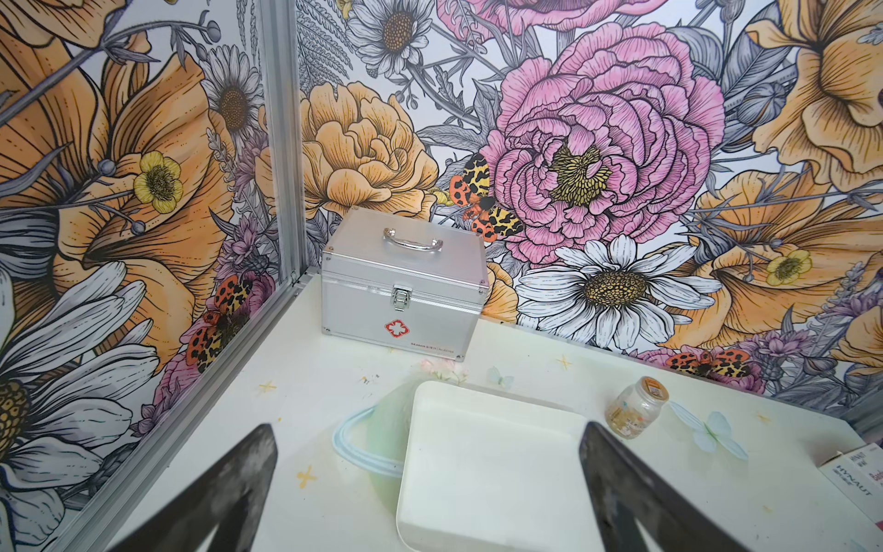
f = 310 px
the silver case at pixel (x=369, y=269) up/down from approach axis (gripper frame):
5 in down
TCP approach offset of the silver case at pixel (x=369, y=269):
14 in
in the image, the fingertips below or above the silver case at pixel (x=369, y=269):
below
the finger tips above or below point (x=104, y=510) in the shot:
above
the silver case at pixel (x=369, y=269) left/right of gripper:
left
